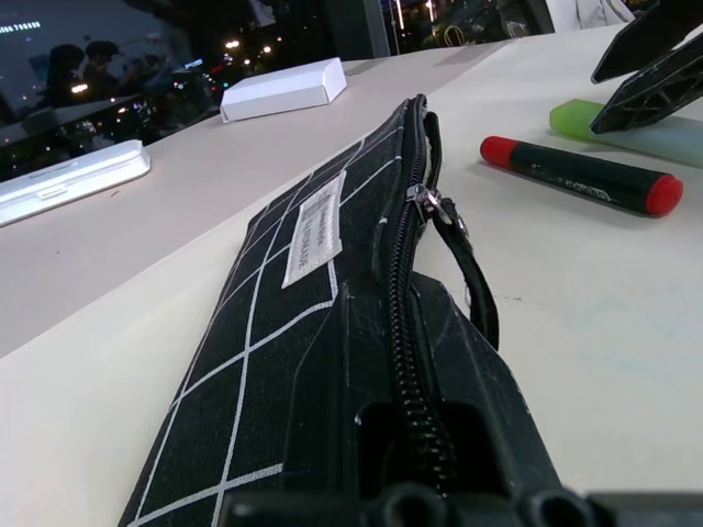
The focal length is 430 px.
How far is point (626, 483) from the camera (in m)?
0.107
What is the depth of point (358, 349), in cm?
6.8
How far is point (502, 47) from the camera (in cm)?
63.0
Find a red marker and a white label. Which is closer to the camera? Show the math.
Red marker: pixel (650, 192), depth ≈ 18.8 cm
White label: pixel (315, 244), depth ≈ 15.7 cm
Depths: 15.7 < 18.8
Answer: white label
